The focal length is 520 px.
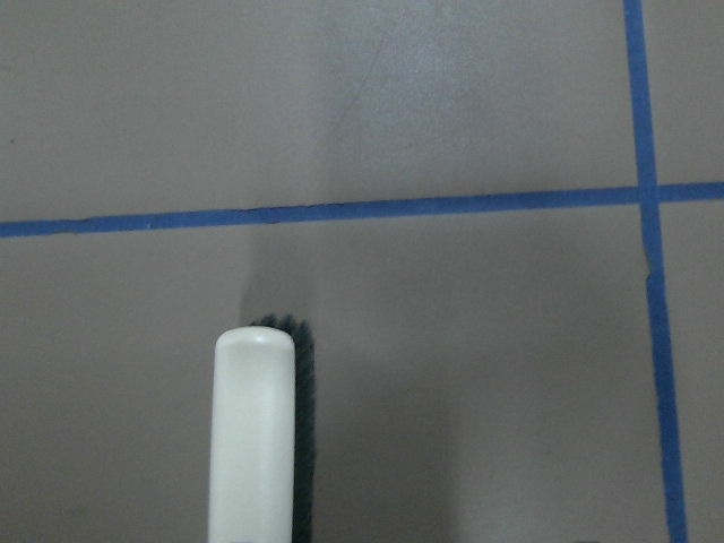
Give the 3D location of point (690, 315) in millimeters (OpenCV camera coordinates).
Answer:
(175, 24, 279)

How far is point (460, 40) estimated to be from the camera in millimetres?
304

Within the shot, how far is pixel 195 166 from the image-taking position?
315mm

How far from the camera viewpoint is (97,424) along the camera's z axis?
311 millimetres

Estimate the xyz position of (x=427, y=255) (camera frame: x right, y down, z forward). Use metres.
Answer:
(0.036, -0.008, 0.297)

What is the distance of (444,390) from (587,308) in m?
0.09

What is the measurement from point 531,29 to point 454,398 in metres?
0.21

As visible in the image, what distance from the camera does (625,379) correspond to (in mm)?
280

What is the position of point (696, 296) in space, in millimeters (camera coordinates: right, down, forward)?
(178, 15, 280)

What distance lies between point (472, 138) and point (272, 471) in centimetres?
20.8

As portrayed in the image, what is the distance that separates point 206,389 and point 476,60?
0.25 metres

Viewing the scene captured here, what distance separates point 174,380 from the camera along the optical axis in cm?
30.7

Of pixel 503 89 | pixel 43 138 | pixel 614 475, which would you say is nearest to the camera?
pixel 614 475

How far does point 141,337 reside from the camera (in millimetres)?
312

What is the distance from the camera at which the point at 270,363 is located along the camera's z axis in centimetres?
25.7

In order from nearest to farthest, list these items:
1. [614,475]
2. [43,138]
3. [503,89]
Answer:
1. [614,475]
2. [503,89]
3. [43,138]

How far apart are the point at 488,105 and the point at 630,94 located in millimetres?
78

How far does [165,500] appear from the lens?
30.2 centimetres

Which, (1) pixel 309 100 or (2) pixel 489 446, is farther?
(1) pixel 309 100

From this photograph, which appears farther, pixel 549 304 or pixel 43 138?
pixel 43 138

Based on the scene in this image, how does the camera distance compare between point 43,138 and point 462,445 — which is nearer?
point 462,445

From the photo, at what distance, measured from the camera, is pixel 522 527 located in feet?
0.92

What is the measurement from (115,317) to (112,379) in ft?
0.12
